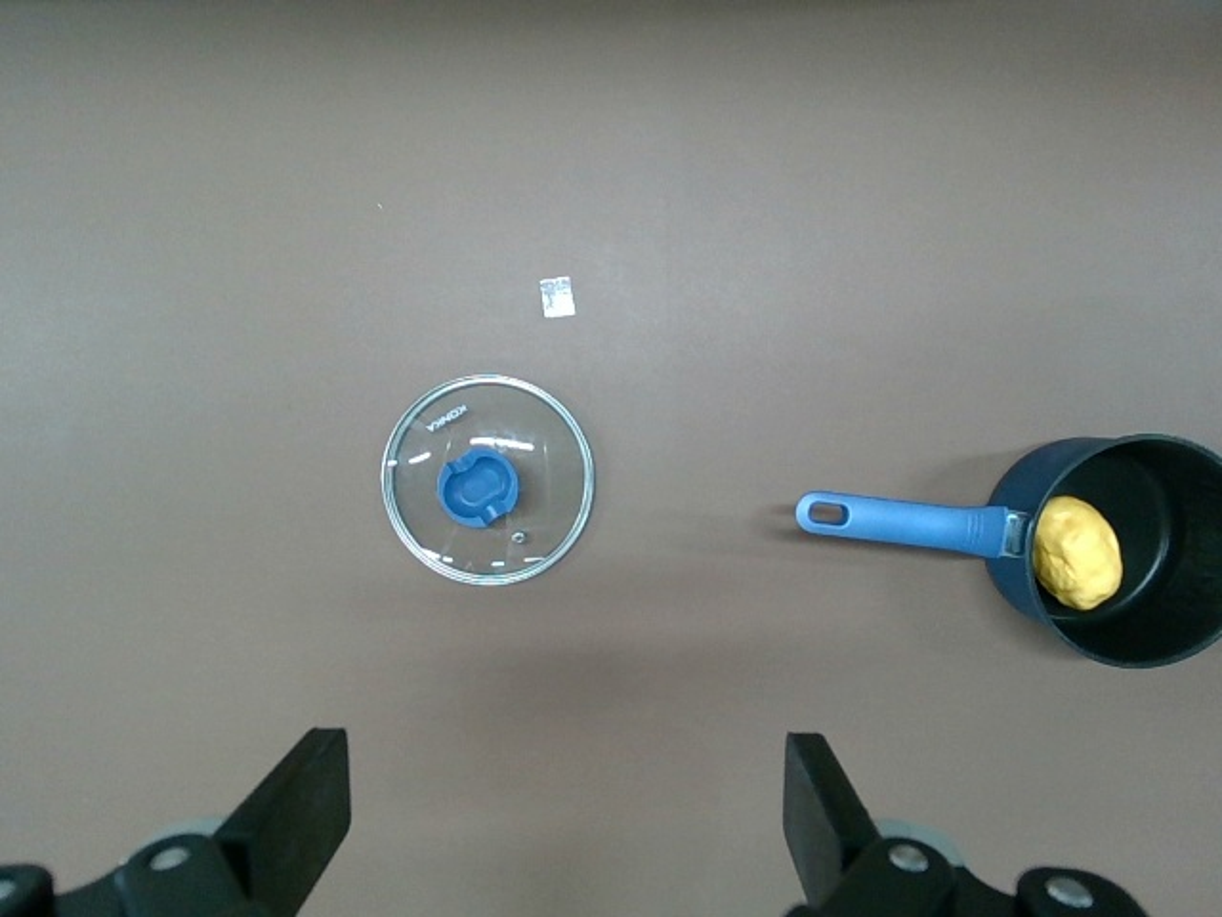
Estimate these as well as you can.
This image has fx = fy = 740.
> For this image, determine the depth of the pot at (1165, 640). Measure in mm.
Somewhere near 550 mm.
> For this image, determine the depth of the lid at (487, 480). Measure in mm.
Somewhere near 560 mm.
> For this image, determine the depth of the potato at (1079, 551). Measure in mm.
Somewhere near 549 mm.
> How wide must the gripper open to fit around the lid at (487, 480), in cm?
Best guess: 17.0 cm.
